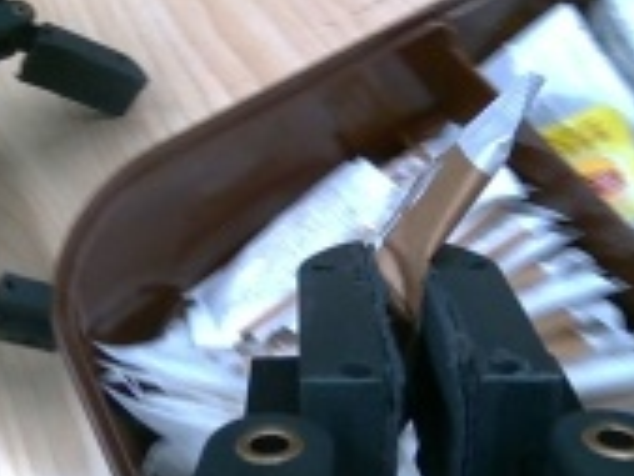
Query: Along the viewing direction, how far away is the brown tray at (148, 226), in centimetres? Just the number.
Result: 21.4
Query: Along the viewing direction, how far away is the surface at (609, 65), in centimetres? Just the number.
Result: 22.6
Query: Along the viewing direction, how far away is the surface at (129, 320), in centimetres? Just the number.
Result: 21.5
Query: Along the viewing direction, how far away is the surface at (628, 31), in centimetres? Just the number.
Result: 22.9
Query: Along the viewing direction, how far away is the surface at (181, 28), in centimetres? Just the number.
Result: 32.5
